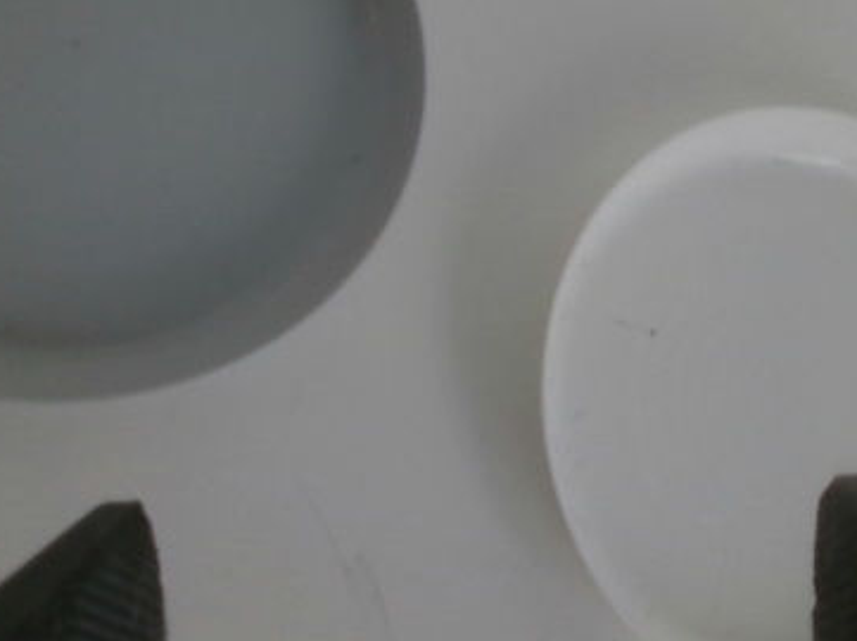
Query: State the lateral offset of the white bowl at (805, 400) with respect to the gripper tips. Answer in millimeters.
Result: 107 to the right
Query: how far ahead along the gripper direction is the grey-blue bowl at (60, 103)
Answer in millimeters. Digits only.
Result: 186
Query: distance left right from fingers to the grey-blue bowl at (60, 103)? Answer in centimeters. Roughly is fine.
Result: 11 to the left
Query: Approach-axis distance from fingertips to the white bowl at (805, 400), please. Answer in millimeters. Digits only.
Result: 209
